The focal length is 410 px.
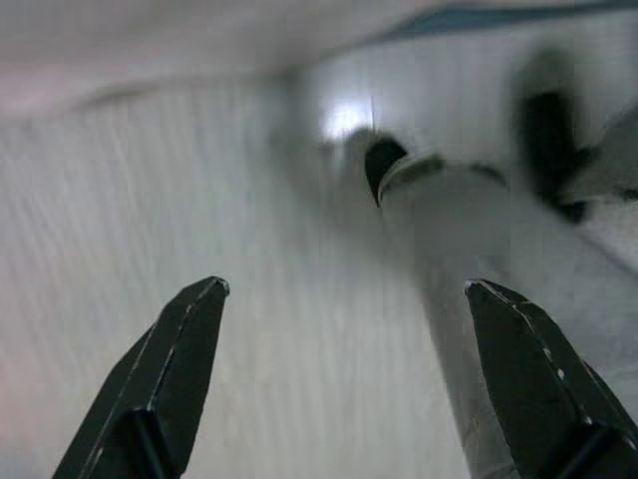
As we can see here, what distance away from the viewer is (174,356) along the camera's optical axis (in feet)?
0.25

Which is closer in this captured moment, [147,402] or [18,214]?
[147,402]

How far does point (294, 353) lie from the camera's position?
0.72 m

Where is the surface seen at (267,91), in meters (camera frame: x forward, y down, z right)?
(0.589, -0.213, -0.079)

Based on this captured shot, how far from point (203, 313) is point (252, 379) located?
707mm

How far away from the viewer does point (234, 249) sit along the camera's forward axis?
671mm

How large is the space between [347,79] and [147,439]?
583mm

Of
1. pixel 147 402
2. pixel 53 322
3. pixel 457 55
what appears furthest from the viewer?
pixel 53 322

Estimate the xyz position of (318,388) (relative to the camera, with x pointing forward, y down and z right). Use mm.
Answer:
(742, 278, -6)

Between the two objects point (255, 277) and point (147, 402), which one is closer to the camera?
point (147, 402)

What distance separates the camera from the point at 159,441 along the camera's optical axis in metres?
0.07

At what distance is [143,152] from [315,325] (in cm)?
39.9

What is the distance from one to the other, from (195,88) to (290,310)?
380 millimetres

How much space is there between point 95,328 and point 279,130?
19.51 inches

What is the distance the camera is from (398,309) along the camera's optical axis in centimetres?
68.3

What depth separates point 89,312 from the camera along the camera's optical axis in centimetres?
72.3

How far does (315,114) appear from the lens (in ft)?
1.95

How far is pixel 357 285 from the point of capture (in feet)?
2.19

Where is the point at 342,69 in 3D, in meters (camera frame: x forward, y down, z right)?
(0.581, -0.241, 0.030)

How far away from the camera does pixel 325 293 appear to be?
0.67 meters

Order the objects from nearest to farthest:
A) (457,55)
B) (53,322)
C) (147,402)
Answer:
(147,402) → (457,55) → (53,322)

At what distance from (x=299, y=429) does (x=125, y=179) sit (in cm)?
54.9

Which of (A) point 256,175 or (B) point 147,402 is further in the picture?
(A) point 256,175
